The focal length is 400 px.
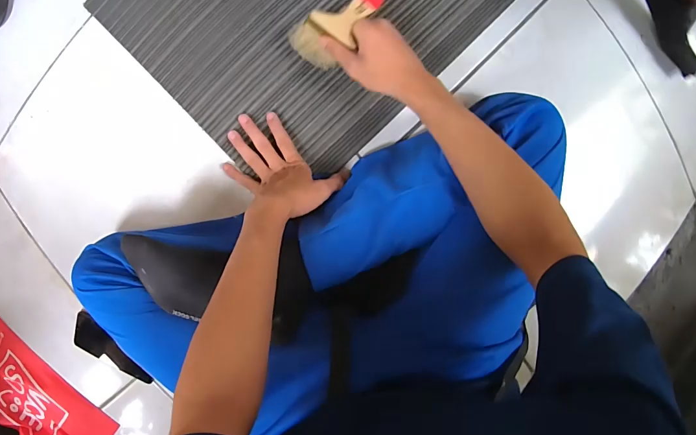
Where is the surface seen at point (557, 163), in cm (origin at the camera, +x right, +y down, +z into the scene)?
(26.0, -6.3, 43.4)

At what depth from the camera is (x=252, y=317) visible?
349mm

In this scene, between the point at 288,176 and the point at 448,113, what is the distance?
8.21 inches

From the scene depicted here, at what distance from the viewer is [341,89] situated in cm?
52.7

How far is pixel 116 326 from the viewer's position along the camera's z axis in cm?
44.5

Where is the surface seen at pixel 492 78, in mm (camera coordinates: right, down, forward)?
(221, -201, 538)

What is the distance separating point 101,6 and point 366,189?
0.52 m

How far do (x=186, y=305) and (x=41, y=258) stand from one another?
36.0 cm

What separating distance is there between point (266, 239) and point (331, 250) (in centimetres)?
8.4

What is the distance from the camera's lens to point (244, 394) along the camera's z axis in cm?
30.5

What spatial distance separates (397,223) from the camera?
438 millimetres

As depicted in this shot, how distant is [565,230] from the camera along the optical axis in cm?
34.7

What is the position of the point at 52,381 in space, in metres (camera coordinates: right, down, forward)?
(-0.574, 0.341, 0.581)

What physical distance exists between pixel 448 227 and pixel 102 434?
760 millimetres

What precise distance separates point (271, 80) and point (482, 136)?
29.8 cm

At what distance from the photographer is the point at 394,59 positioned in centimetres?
41.7

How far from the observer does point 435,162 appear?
1.448 feet

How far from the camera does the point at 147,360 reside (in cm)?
46.1
